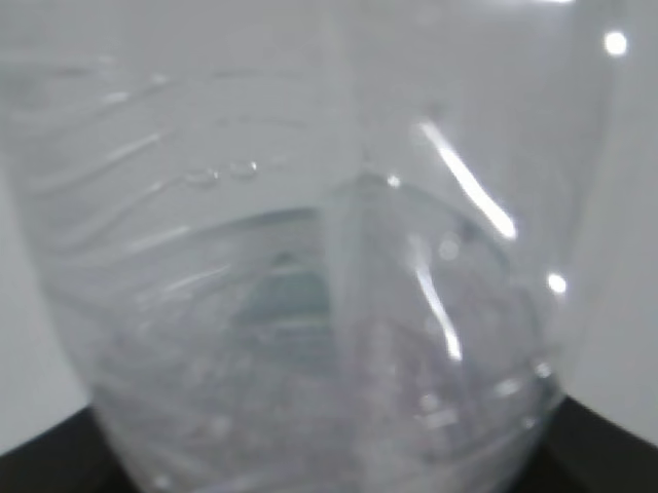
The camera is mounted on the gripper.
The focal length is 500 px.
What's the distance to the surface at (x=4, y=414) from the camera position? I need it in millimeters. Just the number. 175
